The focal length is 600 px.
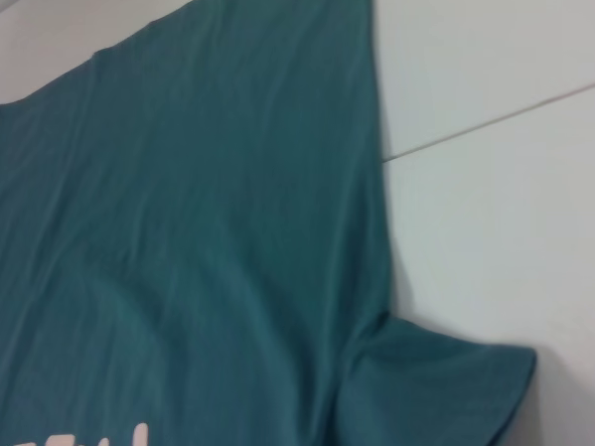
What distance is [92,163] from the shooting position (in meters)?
0.603

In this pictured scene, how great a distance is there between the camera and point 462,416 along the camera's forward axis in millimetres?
290

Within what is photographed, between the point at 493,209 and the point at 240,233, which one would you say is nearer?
the point at 493,209

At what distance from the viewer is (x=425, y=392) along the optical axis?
30.5 centimetres

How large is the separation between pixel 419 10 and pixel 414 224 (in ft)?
0.612

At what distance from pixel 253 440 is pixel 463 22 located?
0.309m

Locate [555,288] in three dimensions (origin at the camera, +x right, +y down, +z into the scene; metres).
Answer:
(0.126, 0.032, 0.297)

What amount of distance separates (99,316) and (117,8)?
452 millimetres

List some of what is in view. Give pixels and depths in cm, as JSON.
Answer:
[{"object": "table", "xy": [502, 183], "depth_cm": 34.2}, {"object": "shirt", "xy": [194, 240], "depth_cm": 46.0}]

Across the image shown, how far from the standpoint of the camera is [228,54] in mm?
566

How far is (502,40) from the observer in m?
0.395

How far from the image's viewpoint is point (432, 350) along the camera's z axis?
314 millimetres

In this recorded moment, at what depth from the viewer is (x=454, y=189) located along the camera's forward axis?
35.7 centimetres

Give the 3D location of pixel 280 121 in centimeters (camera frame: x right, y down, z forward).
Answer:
(-1.3, -8.0, 47.5)

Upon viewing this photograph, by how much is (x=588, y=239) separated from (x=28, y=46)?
2.697ft

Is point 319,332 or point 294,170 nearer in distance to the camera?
point 319,332

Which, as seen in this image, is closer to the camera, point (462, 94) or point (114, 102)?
point (462, 94)

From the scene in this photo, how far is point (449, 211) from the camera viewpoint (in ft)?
1.152
